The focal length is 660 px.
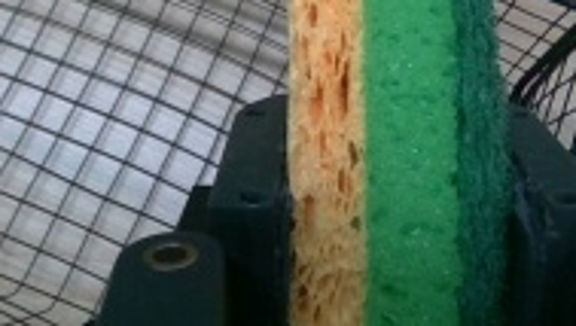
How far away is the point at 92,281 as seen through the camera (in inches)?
9.06

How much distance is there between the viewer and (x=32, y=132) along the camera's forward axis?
0.243 m

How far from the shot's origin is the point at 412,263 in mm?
76

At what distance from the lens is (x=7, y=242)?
0.234 m

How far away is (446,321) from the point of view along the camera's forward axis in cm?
7.6

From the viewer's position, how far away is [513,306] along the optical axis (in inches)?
3.14

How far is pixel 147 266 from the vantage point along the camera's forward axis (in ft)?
0.238

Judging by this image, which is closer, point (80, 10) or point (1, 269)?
point (1, 269)

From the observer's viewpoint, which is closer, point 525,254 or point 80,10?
point 525,254

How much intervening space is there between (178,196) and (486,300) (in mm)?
170

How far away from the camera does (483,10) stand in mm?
81

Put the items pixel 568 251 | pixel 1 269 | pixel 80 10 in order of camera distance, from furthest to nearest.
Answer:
pixel 80 10 → pixel 1 269 → pixel 568 251

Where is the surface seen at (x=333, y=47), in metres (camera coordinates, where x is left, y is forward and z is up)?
(-0.006, 0.080, 0.014)

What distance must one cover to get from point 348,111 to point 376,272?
0.75 inches

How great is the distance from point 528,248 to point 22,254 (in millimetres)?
197

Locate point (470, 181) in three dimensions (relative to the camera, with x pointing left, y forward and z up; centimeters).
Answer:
(-2.1, 7.7, -0.2)

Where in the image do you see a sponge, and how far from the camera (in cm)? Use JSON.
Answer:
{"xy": [394, 120], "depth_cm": 7.8}
